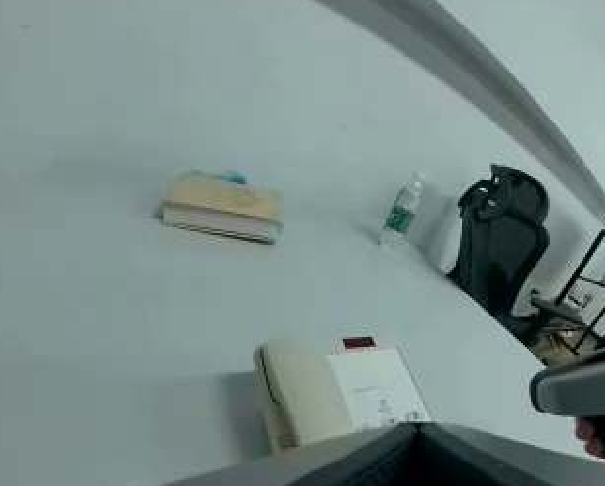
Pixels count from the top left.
Q1. What distance separates the spot at (400, 120) from the camera in m? Number only.
A1. 1.030

Q2. Let me know the depth of the spot at (558, 275). (in m) Number only.
A2. 1.933

Q3. in the picture how much farther away the spot at (171, 381) is than the spot at (290, 412)
(in m) Number only.
A3. 0.092

Q4. Give me the difference in range between the spot at (179, 242) and the spot at (157, 392), the first being farther. (in m) Number only.
A4. 0.256

Q5. depth from camera for the spot at (325, 328)
(in m) Number only.
A5. 0.430

Q6. dist the spot at (171, 381) to the spot at (400, 120) in m? Number only.
A6. 1.060

